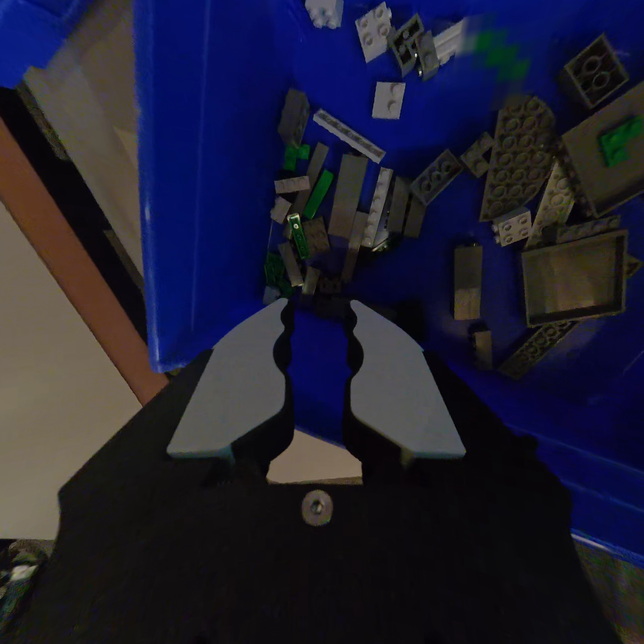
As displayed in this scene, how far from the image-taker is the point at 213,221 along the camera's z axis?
5.71 inches

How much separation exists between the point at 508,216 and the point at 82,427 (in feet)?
1.263

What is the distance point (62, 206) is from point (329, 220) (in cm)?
22.2

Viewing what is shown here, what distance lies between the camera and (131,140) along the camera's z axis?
0.206m

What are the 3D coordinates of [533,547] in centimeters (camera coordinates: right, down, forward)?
(3.8, 4.0, 4.8)

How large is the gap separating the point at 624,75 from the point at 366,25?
0.409 ft

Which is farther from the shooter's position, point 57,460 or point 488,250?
point 57,460

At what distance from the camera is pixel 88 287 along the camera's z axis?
0.209 metres

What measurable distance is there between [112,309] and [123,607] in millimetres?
236

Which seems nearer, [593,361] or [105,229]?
[593,361]

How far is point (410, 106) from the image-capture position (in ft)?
0.516

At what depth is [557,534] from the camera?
50 mm

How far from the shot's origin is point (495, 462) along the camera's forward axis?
6.1 cm

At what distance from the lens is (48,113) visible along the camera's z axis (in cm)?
21.3

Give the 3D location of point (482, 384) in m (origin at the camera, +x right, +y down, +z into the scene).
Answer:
(0.114, 0.045, 0.192)

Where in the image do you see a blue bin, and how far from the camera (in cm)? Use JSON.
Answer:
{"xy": [210, 174], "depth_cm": 13.2}

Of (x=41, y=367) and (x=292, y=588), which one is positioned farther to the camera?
(x=41, y=367)

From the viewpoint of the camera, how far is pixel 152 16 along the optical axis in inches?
3.44
